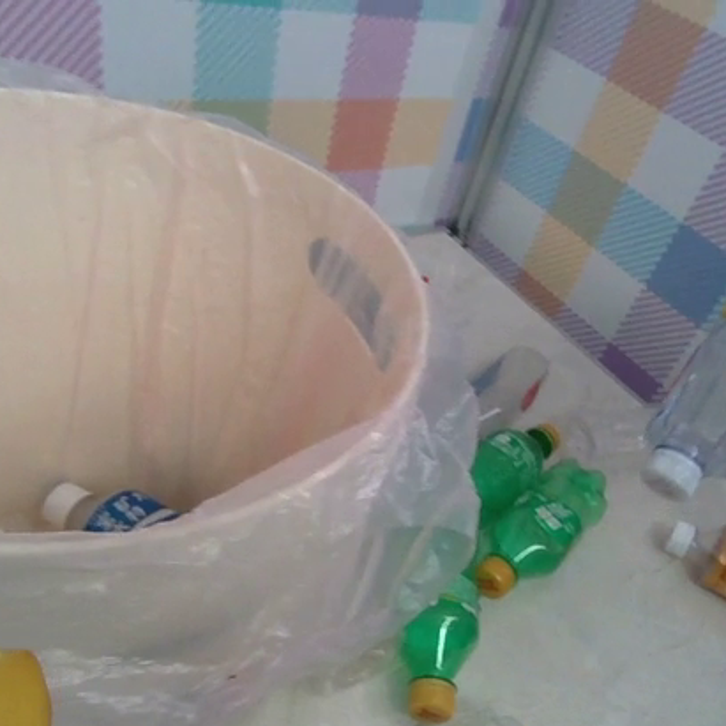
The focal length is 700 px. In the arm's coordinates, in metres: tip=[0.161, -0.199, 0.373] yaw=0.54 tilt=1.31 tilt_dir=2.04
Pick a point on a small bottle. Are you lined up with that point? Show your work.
Small bottle: at (69, 507)
Where the gripper would land if it went straight down: below the picture
Error right in the picture ≈ -0.136 m
Error up in the picture ≈ 0.262 m
Picture right, in the arm's axes = (cos(yaw), sin(yaw)) = (cos(0.54), sin(0.54)) = (0.858, 0.514)
Picture up, in the arm's axes = (-sin(yaw), cos(yaw)) = (-0.514, 0.858)
Move = error right · picture right + error up · picture up = -0.136 · (0.858, 0.514) + 0.262 · (-0.514, 0.858) = (-0.251, 0.155) m
Target = tip + move = (0.161, -0.199) + (-0.251, 0.155) = (-0.090, -0.044) m
Distance to move = √((-0.251)² + 0.155²) = 0.295 m
Lined up (within 0.02 m)? 0.295 ≥ 0.02, so no
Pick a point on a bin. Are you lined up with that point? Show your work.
Bin: at (101, 292)
Where the gripper would land if it went straight down: below the picture
Error right in the picture ≈ -0.126 m
Error up in the picture ≈ 0.299 m
Picture right, in the arm's axes = (cos(yaw), sin(yaw)) = (cos(0.54), sin(0.54)) = (0.858, 0.514)
Picture up, in the arm's axes = (-sin(yaw), cos(yaw)) = (-0.514, 0.858)
Move = error right · picture right + error up · picture up = -0.126 · (0.858, 0.514) + 0.299 · (-0.514, 0.858) = (-0.262, 0.192) m
Target = tip + move = (0.161, -0.199) + (-0.262, 0.192) = (-0.101, -0.007) m
Distance to move = √((-0.262)² + 0.192²) = 0.325 m
Lined up (within 0.02 m)? 0.325 ≥ 0.02, so no
